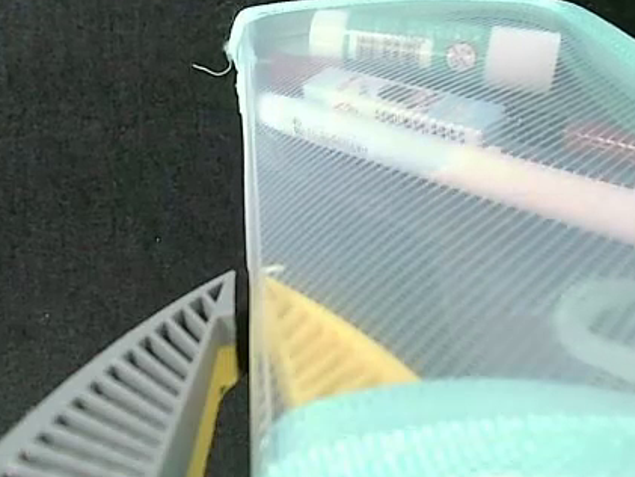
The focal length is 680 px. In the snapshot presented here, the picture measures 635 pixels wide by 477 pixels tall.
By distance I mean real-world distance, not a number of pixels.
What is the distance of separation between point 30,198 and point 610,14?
0.227 metres

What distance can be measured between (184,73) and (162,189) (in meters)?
0.045

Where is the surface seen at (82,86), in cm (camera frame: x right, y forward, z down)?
(-9.1, 25.9, -5.9)

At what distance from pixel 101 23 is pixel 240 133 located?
0.070 metres

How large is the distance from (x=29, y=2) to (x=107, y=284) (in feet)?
0.376

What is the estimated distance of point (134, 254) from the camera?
26.0cm

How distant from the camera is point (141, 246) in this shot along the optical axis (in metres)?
0.259

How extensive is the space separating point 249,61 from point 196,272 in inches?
3.24

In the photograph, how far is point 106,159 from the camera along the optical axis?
0.850ft

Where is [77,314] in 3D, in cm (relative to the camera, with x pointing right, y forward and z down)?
(-9.2, 26.2, 2.9)

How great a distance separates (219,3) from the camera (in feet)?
0.833

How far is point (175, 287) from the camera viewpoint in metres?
0.259

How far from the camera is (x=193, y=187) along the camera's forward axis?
0.257 meters

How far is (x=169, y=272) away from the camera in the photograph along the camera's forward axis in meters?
0.259

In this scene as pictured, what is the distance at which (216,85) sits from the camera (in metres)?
0.255

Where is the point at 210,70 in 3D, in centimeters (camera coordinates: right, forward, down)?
(-4.1, 25.5, -6.4)

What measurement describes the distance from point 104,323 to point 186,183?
62 mm

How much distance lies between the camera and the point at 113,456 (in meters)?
0.093
